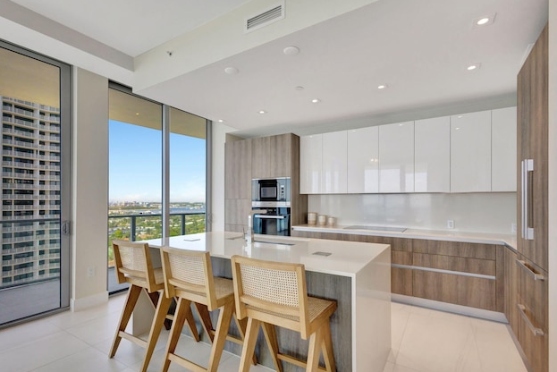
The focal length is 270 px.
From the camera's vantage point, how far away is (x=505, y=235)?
10.5 ft

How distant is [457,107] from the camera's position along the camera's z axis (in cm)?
357

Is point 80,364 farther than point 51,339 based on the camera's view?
No

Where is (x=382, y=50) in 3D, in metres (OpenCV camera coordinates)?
(0.83, -1.08, 2.17)

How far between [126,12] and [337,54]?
1.81 metres

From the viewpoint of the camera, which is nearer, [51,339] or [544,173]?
[544,173]

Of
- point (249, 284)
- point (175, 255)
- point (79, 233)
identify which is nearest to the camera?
point (249, 284)

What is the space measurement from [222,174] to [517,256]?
14.1 ft

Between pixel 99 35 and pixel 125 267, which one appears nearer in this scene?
pixel 125 267

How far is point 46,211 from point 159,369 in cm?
226

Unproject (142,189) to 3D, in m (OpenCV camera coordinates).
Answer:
(-2.00, 0.05, 4.00)

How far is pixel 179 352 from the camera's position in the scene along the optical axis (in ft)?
7.34

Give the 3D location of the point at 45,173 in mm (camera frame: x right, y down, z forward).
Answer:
(-2602, -134, 3028)

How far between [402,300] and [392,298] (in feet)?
0.39

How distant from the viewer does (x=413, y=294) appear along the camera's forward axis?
328cm

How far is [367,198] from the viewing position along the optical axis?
4200mm

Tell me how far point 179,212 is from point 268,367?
3099mm

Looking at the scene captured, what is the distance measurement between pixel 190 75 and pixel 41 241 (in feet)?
8.10

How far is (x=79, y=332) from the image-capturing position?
263 centimetres

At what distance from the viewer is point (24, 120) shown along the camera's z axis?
290 centimetres

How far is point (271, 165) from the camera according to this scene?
451cm

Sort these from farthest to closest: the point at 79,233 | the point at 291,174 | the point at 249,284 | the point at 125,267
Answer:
the point at 291,174, the point at 79,233, the point at 125,267, the point at 249,284

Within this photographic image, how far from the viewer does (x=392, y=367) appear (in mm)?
2062
